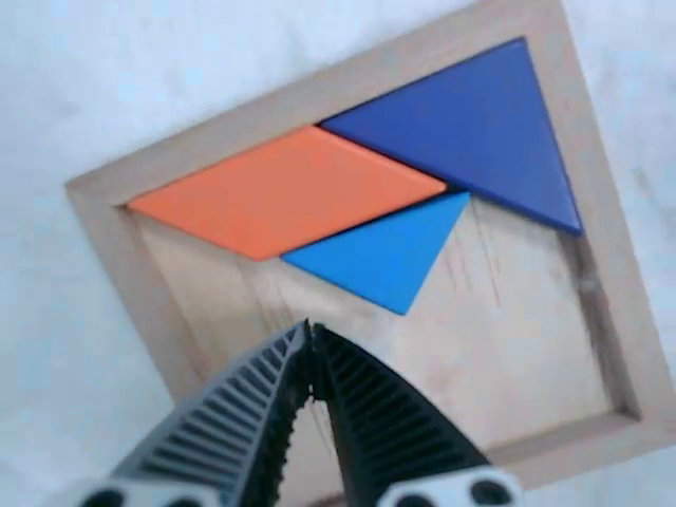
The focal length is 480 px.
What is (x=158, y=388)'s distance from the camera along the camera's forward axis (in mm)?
130

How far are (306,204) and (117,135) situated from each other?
0.049 meters

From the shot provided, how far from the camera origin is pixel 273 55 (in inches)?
4.40

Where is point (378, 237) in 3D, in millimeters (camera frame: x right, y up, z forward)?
(10, 4, 112)

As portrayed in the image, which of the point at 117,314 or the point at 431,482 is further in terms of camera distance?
the point at 117,314

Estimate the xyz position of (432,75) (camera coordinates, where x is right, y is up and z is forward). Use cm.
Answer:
(2.1, 4.0, 10.6)

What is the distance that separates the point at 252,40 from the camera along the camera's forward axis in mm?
111

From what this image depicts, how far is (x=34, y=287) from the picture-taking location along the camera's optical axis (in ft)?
0.408

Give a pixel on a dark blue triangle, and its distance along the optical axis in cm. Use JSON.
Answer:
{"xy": [475, 128], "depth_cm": 10.8}

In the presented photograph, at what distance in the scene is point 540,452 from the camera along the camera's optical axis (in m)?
0.129

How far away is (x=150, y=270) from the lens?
4.67 inches

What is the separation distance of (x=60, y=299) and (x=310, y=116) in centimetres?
8.0

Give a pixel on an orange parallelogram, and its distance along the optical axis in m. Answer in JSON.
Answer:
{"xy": [284, 190], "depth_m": 0.111}

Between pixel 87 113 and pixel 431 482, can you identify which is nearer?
pixel 431 482

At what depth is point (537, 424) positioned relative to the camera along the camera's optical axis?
130 mm

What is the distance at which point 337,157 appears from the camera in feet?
0.357

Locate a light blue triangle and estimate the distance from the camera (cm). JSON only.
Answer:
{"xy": [387, 255], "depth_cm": 11.3}

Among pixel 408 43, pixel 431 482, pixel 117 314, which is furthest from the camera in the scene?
pixel 117 314

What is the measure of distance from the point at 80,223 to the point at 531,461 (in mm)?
133
